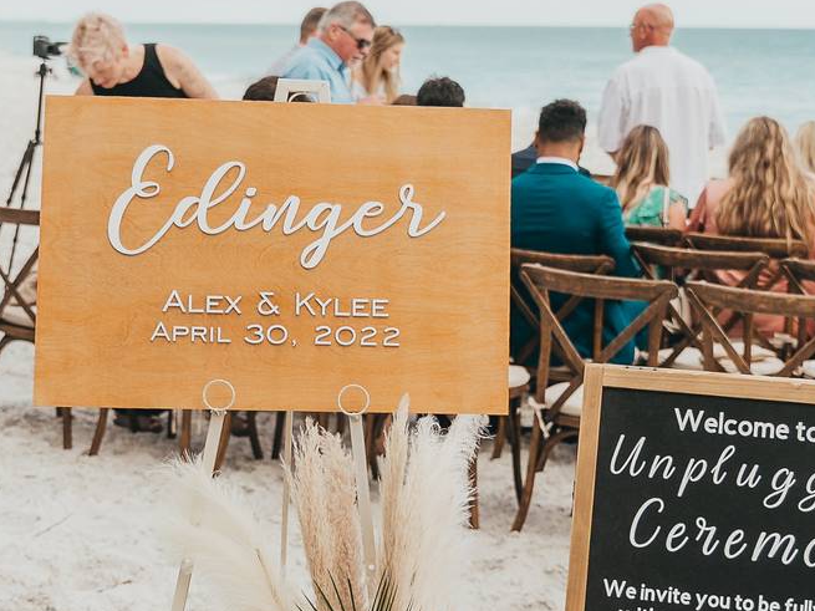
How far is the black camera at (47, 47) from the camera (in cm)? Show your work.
Edge pixels: (32, 44), (66, 44)
Real size ≈ 15.9 cm
Size in pixels = 66 - 32 = 34 px
Focal length ≈ 1240 px
Depth = focal length × real size / size in pixels = 1240 × 15.9 / 34 = 579.9 cm
